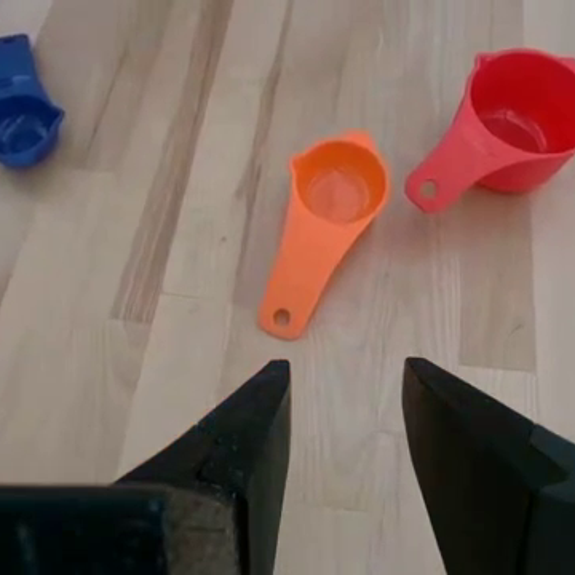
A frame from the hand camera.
Question: How far do the fingertips need to slide left or right to match up with the red cup near column 524, row 126 (cm)? Leave out the unit. Count right as positive.
Answer: 15.3

Question: What is the vertical displacement of the red cup near column 524, row 126 from the gripper axis in the tool frame (cm)? Leave out the unit. Count up as positive.
Answer: 3.7

Question: How far away along the pointing direction is the red cup near column 524, row 126 from the gripper fingertips (cm)? Leave out the unit.
Answer: 28.9

Question: What's the fingertip-to-target distance if the target is the orange cup near column 341, row 173 (cm)? Leave out the unit.
Answer: 24.7

